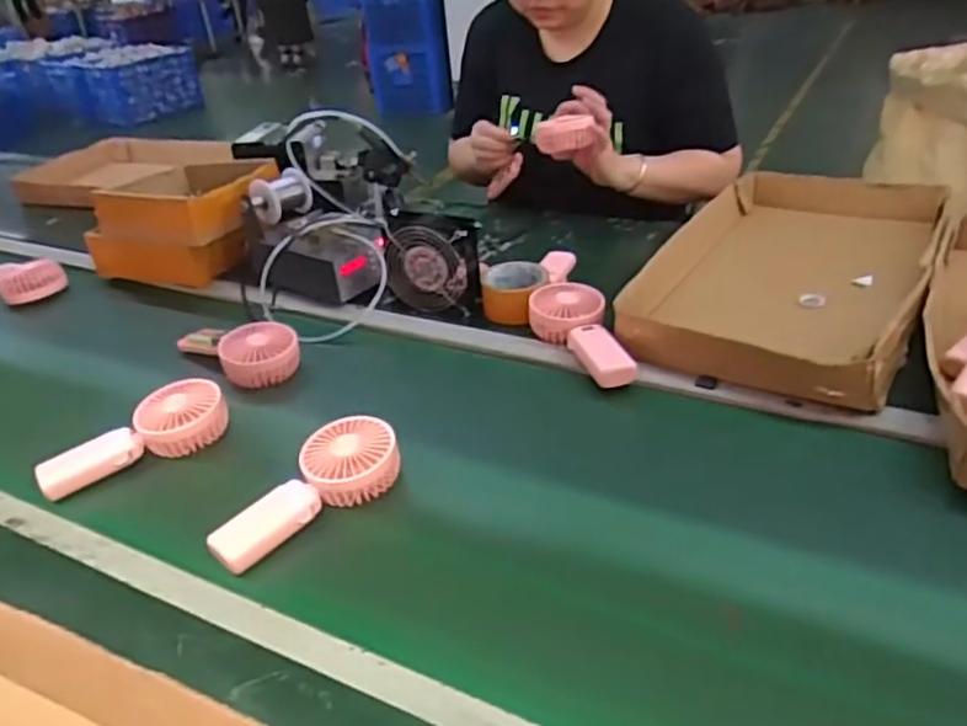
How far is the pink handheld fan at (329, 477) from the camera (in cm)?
67.5
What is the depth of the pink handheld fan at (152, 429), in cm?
78.0
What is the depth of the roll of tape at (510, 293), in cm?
96.2
